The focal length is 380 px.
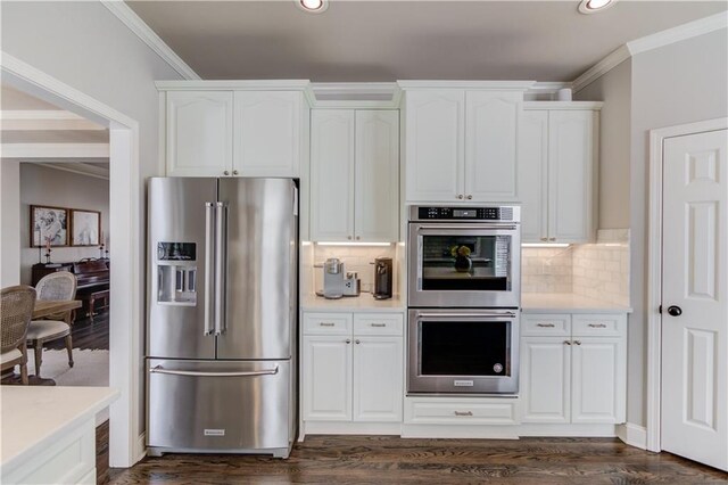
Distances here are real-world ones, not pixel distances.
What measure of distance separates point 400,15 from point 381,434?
283 cm

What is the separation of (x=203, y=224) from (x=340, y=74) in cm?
173

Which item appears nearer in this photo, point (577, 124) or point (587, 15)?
point (587, 15)

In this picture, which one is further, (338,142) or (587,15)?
(338,142)

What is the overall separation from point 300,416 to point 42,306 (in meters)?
3.15

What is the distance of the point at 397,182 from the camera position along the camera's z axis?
3.00m

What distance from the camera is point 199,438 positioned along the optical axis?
2484 millimetres

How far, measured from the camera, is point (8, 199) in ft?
16.5

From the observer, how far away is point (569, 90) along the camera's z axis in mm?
3100

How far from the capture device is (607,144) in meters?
2.90

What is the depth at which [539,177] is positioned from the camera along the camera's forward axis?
2.99 meters

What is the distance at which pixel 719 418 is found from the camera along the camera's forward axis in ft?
7.76

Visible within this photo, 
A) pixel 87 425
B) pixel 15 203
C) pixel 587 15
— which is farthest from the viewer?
pixel 15 203

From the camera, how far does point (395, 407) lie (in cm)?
271

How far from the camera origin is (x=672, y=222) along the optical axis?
8.30 ft

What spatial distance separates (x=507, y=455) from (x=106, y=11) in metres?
3.66

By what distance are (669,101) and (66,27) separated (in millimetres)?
3597

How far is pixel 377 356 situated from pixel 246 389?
2.95 feet

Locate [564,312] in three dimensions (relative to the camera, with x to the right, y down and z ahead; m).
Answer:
(1.43, 0.50, 2.72)

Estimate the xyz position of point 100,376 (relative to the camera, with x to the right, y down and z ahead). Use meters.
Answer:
(-2.75, 1.39, 3.98)

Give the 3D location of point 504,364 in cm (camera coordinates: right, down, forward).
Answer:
(98, 86, 267)

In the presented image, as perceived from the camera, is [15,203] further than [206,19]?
Yes

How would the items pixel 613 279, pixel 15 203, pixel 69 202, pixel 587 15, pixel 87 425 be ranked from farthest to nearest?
pixel 69 202, pixel 15 203, pixel 613 279, pixel 587 15, pixel 87 425
